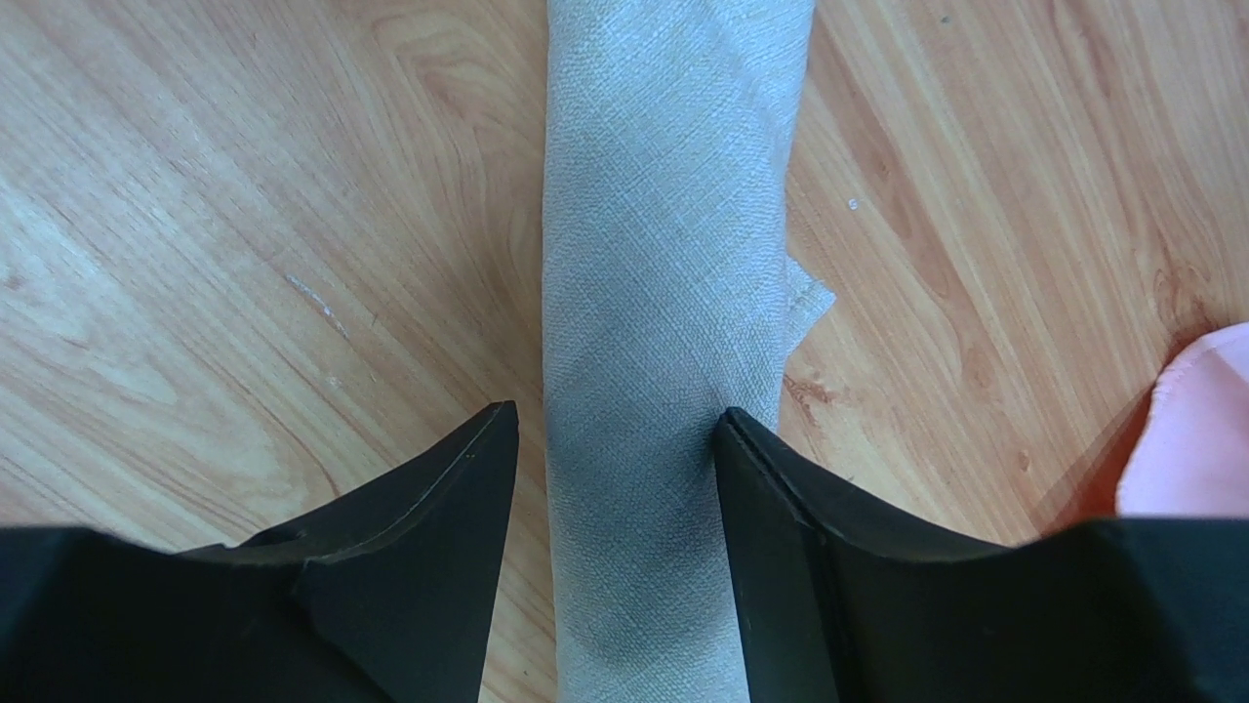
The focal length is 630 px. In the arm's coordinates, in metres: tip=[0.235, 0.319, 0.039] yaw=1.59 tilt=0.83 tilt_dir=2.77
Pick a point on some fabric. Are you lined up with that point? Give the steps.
Fabric: pixel (683, 306)
Where the gripper would land if lowered straight down: (614, 421)
Error right in the image: about 0.011 m
Error up in the image: about 0.028 m
Image right, in the arm's axes = (cos(yaw), sin(yaw)) = (cos(1.59), sin(1.59)) = (-0.019, 1.000)
Image up, in the arm's axes = (-sin(yaw), cos(yaw)) = (-1.000, -0.019)
Move = error right * image right + error up * image up = 0.011 * (-0.019, 1.000) + 0.028 * (-1.000, -0.019) = (-0.028, 0.010) m
Goal = tip + move = (0.235, 0.319) + (-0.028, 0.010) = (0.207, 0.329) m
Length of the move = sqrt((-0.028)^2 + 0.010^2) = 0.030 m
Lined up (within 0.02 m)? 0.030 >= 0.02, so no
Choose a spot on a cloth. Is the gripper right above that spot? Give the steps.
Cloth: pixel (1186, 475)
Where the gripper would land if lowered straight down: (614, 421)
Error right in the image: about 0.250 m
Error up in the image: about -0.049 m
Image right, in the arm's axes = (cos(yaw), sin(yaw)) = (cos(1.59), sin(1.59)) = (-0.019, 1.000)
Image up, in the arm's axes = (-sin(yaw), cos(yaw)) = (-1.000, -0.019)
Move = error right * image right + error up * image up = 0.250 * (-0.019, 1.000) + (-0.049) * (-1.000, -0.019) = (0.044, 0.251) m
Goal = tip + move = (0.235, 0.319) + (0.044, 0.251) = (0.279, 0.570) m
Length of the move = sqrt(0.044^2 + 0.251^2) = 0.255 m
Lined up (within 0.02 m)? 0.255 >= 0.02, so no
